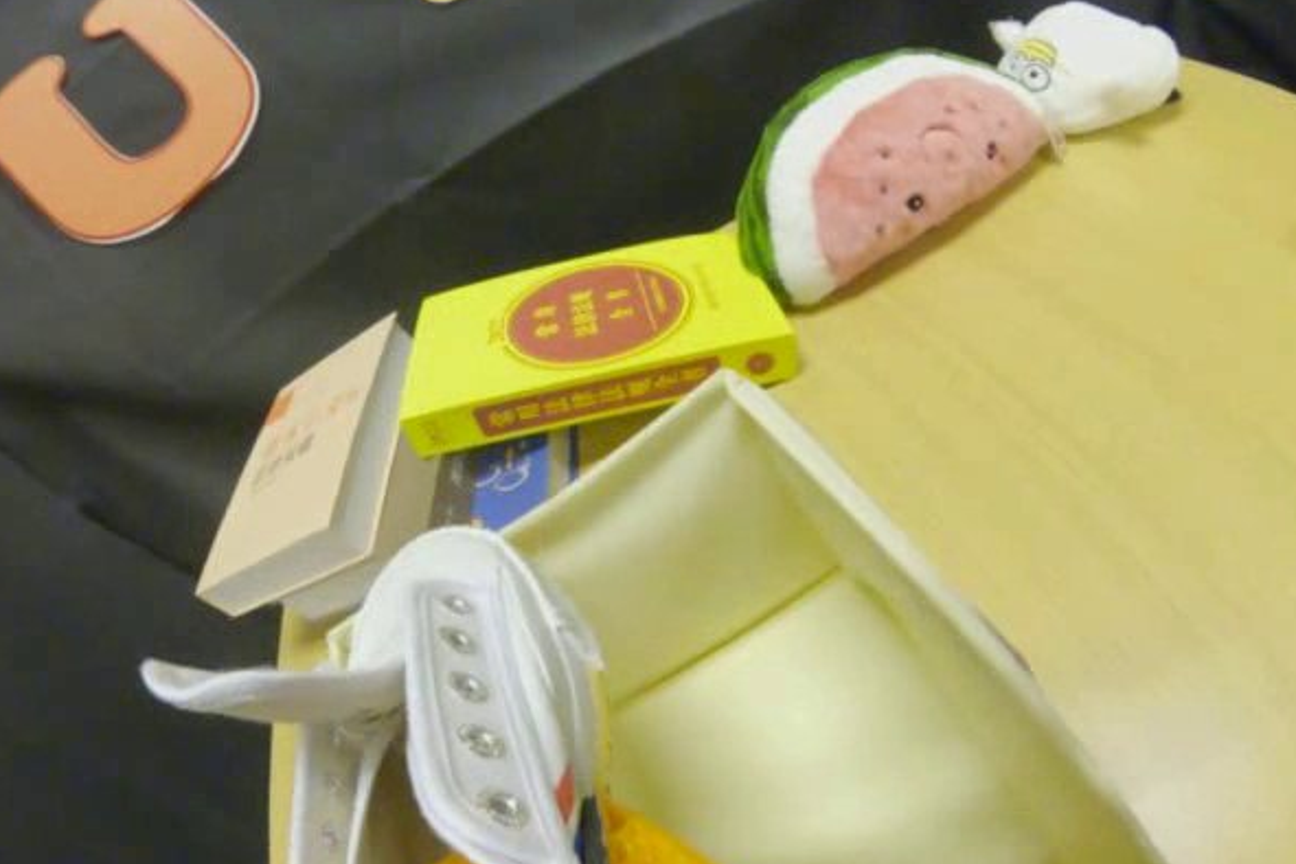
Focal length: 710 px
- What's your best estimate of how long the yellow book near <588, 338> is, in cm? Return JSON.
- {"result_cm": 26.2}
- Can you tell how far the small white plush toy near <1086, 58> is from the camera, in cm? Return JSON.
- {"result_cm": 36.3}
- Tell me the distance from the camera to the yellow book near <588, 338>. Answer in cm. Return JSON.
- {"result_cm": 46.1}
